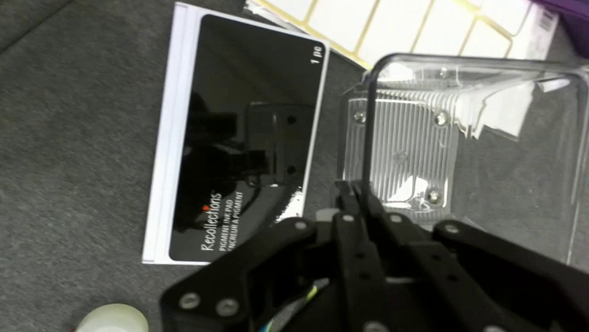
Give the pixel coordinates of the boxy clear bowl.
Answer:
(450, 152)

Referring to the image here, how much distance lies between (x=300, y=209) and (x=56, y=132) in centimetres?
19.5

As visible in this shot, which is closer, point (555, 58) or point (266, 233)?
point (266, 233)

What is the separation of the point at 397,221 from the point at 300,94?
0.590ft

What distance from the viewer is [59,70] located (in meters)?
0.237

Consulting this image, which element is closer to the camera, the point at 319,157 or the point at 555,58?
the point at 319,157

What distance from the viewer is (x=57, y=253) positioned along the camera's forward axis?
0.253 m

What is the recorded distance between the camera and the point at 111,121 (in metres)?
0.251

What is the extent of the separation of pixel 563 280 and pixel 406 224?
0.152 feet

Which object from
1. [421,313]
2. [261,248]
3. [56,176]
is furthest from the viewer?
[56,176]

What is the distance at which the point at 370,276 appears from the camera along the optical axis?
0.288ft

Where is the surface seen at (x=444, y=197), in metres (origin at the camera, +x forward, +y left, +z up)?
(0.228, -0.101, -0.020)

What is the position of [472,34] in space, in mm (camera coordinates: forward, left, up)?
(339, -179, 133)

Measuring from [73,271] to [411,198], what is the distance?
0.837 ft

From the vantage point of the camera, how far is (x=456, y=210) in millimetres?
232

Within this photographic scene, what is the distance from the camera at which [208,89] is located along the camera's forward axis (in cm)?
25.9

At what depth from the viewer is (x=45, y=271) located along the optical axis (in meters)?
0.253

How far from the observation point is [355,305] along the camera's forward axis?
0.246 feet
